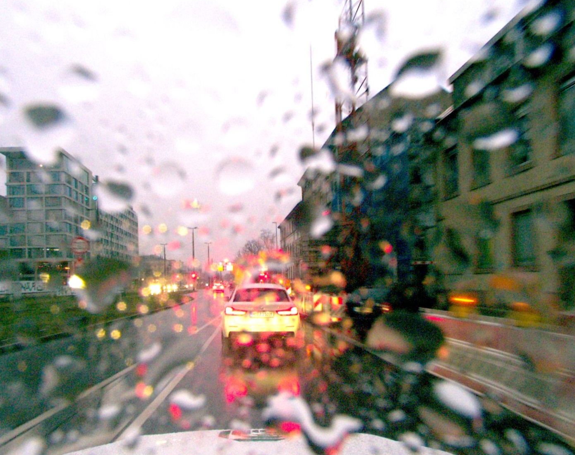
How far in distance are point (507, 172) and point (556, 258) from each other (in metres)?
3.95

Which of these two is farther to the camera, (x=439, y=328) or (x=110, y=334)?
(x=110, y=334)

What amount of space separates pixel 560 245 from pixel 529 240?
162 cm

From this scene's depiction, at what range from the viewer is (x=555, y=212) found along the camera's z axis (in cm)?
1419

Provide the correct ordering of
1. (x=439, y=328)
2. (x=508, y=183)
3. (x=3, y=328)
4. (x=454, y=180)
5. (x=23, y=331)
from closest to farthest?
(x=439, y=328) < (x=23, y=331) < (x=3, y=328) < (x=508, y=183) < (x=454, y=180)

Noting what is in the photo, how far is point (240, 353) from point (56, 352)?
24.1 ft

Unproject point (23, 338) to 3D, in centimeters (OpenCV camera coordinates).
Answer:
(-687, 282, 945)

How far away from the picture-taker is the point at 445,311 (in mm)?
5844

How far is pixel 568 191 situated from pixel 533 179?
1.58 m

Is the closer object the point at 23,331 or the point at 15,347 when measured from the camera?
the point at 15,347

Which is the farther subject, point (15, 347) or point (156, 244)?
point (156, 244)

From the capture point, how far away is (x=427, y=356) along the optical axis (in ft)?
20.7

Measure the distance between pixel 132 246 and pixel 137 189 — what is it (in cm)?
188

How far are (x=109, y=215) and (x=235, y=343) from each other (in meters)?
7.34

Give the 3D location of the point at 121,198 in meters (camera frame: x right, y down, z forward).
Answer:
(-5.56, -0.92, 12.93)

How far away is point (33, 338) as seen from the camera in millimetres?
9357

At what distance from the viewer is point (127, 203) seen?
1294cm

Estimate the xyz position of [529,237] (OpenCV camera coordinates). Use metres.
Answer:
(8.50, 0.47, 15.44)

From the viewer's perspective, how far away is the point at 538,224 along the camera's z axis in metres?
14.8

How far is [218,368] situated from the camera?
7850 mm

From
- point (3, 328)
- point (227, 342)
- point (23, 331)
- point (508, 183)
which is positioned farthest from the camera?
point (508, 183)

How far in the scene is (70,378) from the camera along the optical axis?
463 inches

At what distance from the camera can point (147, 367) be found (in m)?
6.82
